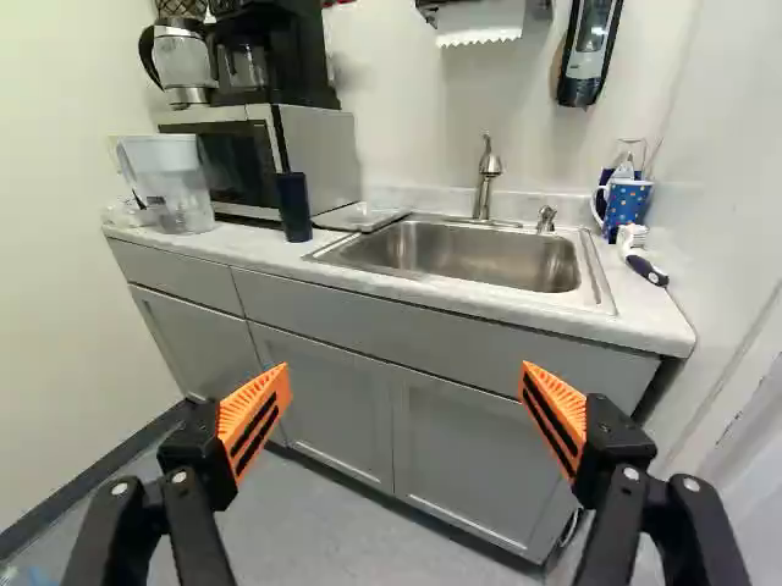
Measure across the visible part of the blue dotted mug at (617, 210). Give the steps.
Real size ≈ 15.4 cm
Edges: (609, 240), (627, 178)
Size in the image = √((627 − 609)² + (240 − 178)²) = 65 px
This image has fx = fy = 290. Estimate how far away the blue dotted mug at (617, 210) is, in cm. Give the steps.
Depth = focal length × real size ÷ size in the image = 290 × 15.4 ÷ 65 = 68.7 cm
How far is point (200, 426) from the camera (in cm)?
11.8
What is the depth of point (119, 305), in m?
1.046
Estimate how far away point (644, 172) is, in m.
0.768
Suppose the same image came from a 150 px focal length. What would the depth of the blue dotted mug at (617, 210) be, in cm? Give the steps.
Depth = focal length × real size ÷ size in the image = 150 × 15.4 ÷ 65 = 35.5 cm
